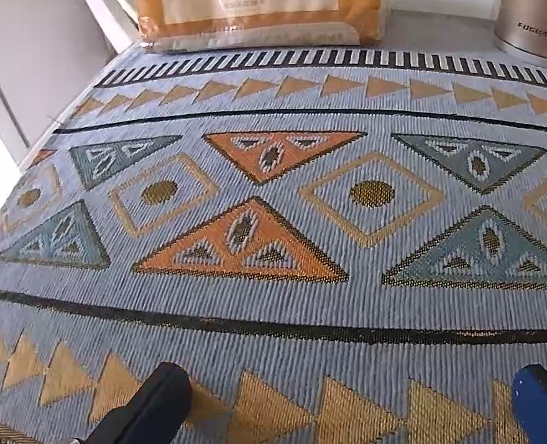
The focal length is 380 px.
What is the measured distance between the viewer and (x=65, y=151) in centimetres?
22.6

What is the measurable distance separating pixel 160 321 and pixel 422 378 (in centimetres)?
9.2

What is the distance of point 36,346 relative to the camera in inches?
5.21

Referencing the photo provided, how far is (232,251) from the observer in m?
0.147

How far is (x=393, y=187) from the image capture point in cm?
15.7

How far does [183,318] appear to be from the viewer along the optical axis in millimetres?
131

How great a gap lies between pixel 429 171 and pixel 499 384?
0.326 feet

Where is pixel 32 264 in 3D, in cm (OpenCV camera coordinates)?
(-12.3, 1.7, 16.4)

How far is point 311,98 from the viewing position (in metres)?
0.214

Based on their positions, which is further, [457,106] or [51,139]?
[51,139]

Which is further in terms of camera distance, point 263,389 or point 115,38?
point 115,38

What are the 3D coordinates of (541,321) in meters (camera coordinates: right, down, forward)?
(0.092, 0.034, 0.105)

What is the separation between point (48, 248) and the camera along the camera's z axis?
0.168 m

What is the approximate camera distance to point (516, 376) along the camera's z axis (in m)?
0.090

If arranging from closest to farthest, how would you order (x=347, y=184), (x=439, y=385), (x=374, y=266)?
(x=439, y=385)
(x=374, y=266)
(x=347, y=184)

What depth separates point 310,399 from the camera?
0.105 metres

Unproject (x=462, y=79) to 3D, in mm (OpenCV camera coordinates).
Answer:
(118, -96, 215)

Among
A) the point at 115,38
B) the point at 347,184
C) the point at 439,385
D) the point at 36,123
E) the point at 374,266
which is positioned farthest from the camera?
the point at 36,123

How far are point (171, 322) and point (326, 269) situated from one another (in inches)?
2.32

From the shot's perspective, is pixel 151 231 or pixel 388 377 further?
pixel 151 231

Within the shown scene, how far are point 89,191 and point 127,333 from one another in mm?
94

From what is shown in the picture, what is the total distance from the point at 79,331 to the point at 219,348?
0.062 meters

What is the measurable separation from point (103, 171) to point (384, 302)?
0.164 metres
